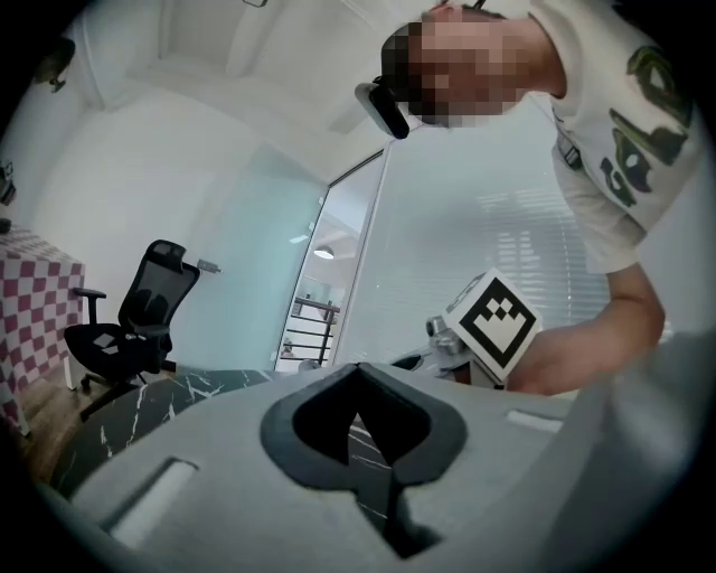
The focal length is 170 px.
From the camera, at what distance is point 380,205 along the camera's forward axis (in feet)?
3.483

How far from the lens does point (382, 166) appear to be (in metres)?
1.202

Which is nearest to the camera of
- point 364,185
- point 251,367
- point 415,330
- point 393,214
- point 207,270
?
point 415,330

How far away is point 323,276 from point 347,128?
2.404 metres

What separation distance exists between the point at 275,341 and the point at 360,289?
48.20 inches

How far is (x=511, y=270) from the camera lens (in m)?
0.450

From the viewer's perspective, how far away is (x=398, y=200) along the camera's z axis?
0.948 meters

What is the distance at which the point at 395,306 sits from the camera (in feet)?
2.484

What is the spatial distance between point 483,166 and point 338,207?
1889 mm

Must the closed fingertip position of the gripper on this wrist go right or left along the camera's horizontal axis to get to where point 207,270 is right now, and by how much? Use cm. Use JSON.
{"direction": "left", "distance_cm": 128.2}

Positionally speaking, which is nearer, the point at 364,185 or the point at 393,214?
the point at 393,214

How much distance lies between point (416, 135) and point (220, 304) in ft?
7.044

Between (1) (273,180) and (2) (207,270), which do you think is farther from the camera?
(1) (273,180)

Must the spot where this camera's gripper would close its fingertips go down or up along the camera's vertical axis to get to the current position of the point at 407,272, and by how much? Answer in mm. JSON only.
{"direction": "up", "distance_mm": 109}

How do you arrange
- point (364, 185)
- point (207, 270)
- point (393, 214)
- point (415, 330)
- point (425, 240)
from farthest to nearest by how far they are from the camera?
point (364, 185)
point (207, 270)
point (393, 214)
point (425, 240)
point (415, 330)

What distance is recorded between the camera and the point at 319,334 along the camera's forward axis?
94.68 inches

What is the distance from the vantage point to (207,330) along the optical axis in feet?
3.829

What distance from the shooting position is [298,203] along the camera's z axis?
5.650ft

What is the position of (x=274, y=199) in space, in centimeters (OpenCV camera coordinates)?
(-86.9, -88.2, 154.3)

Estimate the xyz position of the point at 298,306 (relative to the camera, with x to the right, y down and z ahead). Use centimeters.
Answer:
(-80.1, 29.1, 216.6)

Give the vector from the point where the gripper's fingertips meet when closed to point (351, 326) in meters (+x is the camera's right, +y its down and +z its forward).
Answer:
(-0.043, 0.176, 0.792)

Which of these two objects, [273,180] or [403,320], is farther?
[273,180]

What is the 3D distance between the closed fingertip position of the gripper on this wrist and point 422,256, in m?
0.705

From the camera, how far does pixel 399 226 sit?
88.6 centimetres

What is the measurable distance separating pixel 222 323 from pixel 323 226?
1.860 m

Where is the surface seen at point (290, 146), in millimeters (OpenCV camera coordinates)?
(-829, -1694, 1637)

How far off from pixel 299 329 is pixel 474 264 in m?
2.203
